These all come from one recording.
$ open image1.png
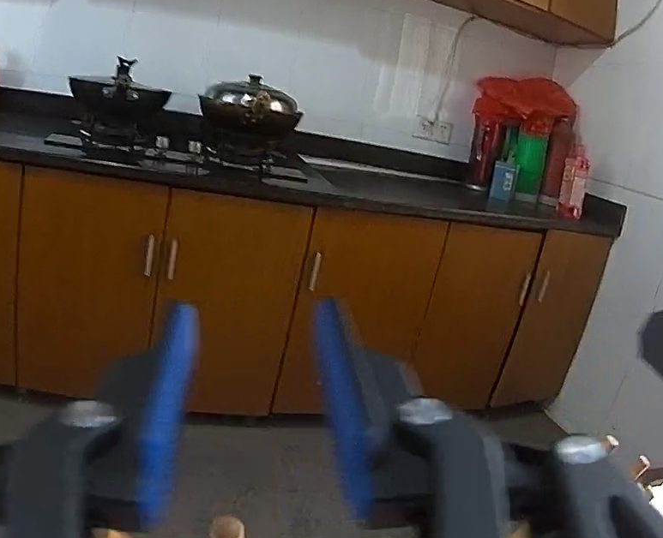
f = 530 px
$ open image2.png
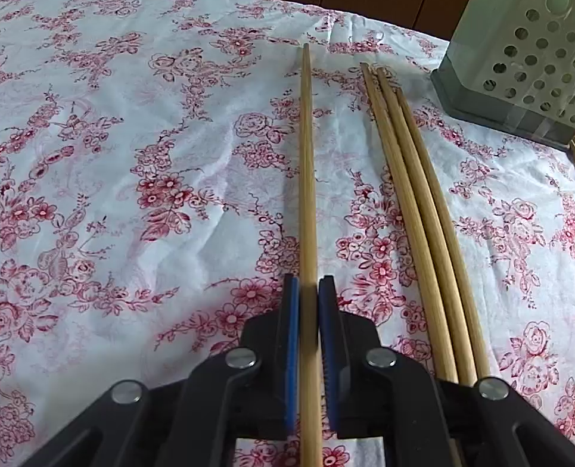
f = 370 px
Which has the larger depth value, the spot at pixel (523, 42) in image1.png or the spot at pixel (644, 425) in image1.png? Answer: The spot at pixel (523, 42) in image1.png.
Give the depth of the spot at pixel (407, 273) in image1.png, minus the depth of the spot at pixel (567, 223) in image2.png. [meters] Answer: 1.35 meters.
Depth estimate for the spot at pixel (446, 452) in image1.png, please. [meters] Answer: 0.07 meters.
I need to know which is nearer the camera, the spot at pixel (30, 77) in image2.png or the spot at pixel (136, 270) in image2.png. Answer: The spot at pixel (136, 270) in image2.png.
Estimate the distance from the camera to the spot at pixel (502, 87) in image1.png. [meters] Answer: 1.95 meters.
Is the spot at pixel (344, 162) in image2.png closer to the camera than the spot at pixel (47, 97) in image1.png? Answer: Yes.
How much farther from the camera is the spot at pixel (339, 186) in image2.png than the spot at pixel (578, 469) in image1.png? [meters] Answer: 0.09 meters.
